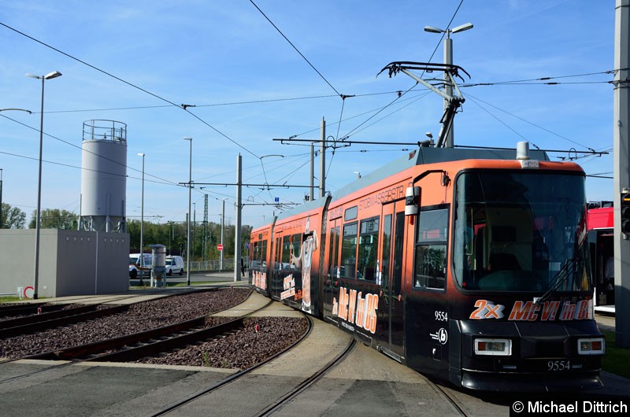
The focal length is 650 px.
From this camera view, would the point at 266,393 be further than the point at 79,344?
No

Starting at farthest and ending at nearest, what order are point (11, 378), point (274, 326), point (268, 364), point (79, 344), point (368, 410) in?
point (274, 326)
point (79, 344)
point (268, 364)
point (11, 378)
point (368, 410)

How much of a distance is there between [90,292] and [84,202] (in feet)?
26.8

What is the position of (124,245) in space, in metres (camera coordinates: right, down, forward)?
(-10.38, 2.03, 35.50)

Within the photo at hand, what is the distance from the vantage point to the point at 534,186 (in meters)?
7.84

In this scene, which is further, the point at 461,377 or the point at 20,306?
the point at 20,306

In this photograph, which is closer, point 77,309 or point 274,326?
point 274,326

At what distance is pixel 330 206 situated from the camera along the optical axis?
15.6m

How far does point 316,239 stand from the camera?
1673 cm

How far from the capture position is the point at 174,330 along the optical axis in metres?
17.1

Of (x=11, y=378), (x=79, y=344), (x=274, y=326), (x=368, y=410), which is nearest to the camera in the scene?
(x=368, y=410)

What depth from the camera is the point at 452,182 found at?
8023 millimetres

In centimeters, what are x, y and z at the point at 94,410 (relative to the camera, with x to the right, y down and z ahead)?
(-247, 226, 732)

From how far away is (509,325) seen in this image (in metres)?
7.39

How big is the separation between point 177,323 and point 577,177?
1214 cm

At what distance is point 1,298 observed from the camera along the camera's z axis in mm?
28953

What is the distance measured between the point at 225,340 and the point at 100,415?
8048 mm

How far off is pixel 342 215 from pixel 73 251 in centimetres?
2109

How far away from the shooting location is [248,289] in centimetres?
3641

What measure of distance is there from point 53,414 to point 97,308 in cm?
1801

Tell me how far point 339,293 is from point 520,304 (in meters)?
6.42

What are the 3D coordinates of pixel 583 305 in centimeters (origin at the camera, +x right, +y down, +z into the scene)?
(315, 114, 767)

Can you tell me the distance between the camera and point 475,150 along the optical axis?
30.2 feet
